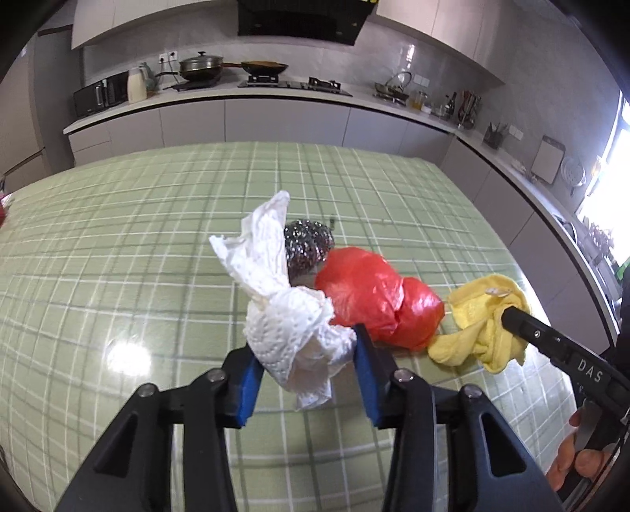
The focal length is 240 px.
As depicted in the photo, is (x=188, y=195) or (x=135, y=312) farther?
(x=188, y=195)

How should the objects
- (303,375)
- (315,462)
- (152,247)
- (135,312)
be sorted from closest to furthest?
(303,375) < (315,462) < (135,312) < (152,247)

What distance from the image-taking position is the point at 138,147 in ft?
3.844

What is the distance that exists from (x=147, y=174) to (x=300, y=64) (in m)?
1.778

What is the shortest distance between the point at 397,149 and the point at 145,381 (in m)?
1.832

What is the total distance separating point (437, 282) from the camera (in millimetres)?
235

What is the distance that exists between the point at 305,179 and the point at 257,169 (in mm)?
74

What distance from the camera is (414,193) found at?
35.4cm

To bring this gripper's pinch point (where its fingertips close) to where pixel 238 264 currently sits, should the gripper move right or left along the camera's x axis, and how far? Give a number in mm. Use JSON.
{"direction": "left", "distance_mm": 31}

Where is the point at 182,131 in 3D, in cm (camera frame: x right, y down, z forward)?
(-80.1, -87.3, 118.6)

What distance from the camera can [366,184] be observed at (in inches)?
13.45

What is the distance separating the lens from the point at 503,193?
1.066 metres

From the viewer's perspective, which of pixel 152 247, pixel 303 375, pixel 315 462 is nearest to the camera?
pixel 303 375

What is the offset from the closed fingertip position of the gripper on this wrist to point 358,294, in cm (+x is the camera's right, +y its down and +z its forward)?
(2.9, -2.0, 0.7)

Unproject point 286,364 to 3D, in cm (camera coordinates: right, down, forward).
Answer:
(-0.9, 3.9, 9.2)

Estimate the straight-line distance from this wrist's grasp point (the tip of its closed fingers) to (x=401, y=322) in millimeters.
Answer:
64

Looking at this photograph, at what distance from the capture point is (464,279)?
245 mm

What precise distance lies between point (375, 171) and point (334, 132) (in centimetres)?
121.1

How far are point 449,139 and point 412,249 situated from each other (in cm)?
178.8

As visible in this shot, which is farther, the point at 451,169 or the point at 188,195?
the point at 451,169

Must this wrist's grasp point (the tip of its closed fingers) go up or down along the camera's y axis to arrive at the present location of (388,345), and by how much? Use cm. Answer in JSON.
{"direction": "down", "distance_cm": 2.7}

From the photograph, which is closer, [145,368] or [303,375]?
[303,375]

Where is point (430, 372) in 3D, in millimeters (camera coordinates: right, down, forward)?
(103, 87, 169)

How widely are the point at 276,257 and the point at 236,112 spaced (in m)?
1.466

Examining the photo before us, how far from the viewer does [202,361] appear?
0.154 m

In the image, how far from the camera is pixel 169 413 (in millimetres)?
61

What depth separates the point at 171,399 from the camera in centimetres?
6.5
